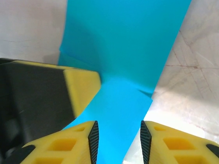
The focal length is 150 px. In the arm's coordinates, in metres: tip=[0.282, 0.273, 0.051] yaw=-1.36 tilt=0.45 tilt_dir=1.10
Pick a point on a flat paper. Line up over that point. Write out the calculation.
Flat paper: at (126, 27)
Where the gripper would land: (136, 103)
Gap right in the picture ≈ -0.008 m
Gap up in the picture ≈ 0.063 m
Picture right, in the arm's axes = (cos(yaw), sin(yaw)) = (cos(-1.36), sin(-1.36)) = (0.209, -0.978)
Picture up, in the arm's axes = (-sin(yaw), cos(yaw)) = (0.978, 0.209)
Move = gap right * picture right + gap up * picture up = -0.008 * (0.209, -0.978) + 0.063 * (0.978, 0.209) = (0.060, 0.021) m
Target = tip + move = (0.282, 0.273) + (0.060, 0.021) = (0.342, 0.294) m
Distance to move = sqrt(0.060^2 + 0.021^2) = 0.064 m
Lined up to begin with (within 0.02 m)? 0.064 >= 0.02, so no
